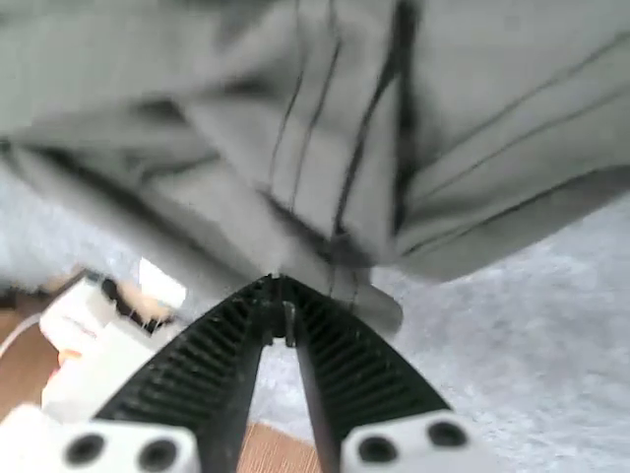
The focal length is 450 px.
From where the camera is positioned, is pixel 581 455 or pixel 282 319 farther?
pixel 581 455

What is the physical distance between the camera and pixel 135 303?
0.25 metres

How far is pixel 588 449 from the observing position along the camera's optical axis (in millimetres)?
198

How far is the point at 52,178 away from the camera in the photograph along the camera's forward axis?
0.537 ft

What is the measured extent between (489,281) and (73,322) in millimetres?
218

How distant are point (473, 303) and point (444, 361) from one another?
1.56 inches

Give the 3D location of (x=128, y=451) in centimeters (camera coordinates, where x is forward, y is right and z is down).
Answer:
(7.1, -2.9, 3.5)

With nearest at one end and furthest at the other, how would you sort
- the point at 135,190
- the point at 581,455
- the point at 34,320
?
the point at 135,190
the point at 581,455
the point at 34,320

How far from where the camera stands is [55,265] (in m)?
0.25

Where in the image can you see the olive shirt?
(444, 118)

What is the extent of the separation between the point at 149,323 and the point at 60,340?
61 mm

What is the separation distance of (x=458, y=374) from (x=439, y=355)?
0.046ft

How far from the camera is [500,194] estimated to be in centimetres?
11.9

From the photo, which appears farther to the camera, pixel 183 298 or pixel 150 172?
pixel 183 298

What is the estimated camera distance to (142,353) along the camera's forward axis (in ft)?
0.77

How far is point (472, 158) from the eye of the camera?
0.12m

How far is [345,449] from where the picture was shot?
7.4 cm

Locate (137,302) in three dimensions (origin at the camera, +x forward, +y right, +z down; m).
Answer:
(0.247, -0.095, 0.040)
